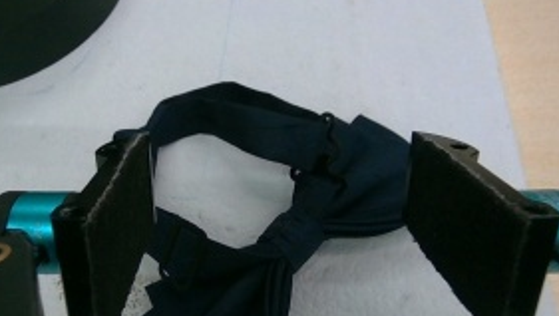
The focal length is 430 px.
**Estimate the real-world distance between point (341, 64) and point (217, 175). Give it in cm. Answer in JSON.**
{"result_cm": 7.7}

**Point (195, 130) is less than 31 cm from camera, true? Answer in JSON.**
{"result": true}

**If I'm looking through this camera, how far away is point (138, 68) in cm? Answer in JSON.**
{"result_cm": 20.5}

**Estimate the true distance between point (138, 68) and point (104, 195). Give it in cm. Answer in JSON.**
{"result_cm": 14.8}

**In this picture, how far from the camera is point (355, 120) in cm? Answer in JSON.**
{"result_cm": 18.0}

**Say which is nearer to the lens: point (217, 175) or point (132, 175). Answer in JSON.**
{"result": "point (132, 175)"}

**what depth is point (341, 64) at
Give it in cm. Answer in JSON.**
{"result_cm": 20.0}

